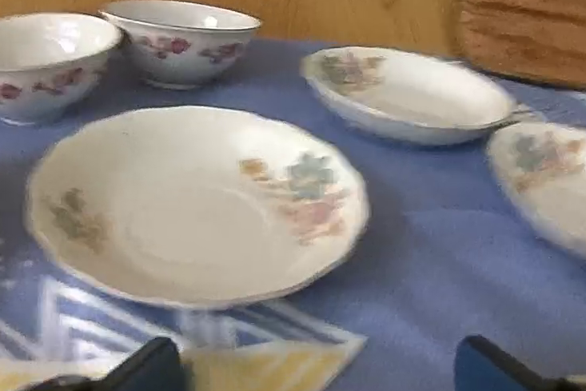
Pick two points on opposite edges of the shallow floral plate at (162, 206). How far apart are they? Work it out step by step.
Physical size: about 11.5 cm
Edge pixels: (25, 207), (368, 207)
Size in pixels = 368 - 25 = 343 px
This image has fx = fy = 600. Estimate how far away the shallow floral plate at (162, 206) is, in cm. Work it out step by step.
Distance = focal length * physical size / size in pixels = 600 * 11.5 / 343 = 20.1 cm
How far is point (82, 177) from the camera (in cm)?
20.9
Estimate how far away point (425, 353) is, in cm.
18.1
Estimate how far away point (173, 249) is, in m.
0.20
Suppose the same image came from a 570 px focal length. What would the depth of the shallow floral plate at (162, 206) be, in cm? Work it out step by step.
Distance = focal length * physical size / size in pixels = 570 * 11.5 / 343 = 19.1 cm
